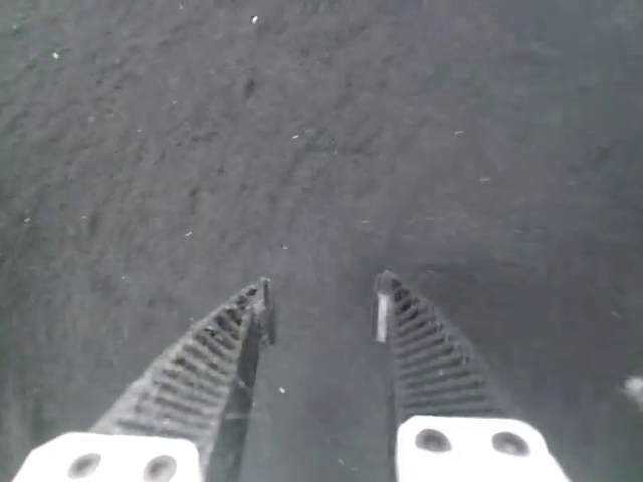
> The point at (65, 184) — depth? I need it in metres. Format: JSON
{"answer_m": 0.171}
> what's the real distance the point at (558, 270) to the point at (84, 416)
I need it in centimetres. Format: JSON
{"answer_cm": 18.3}
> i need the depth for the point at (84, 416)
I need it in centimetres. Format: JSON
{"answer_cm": 17.2}
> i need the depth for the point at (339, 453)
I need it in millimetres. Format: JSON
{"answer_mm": 169}
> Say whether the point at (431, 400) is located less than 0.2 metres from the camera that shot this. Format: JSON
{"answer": true}
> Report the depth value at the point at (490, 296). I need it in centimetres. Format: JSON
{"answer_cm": 16.7}
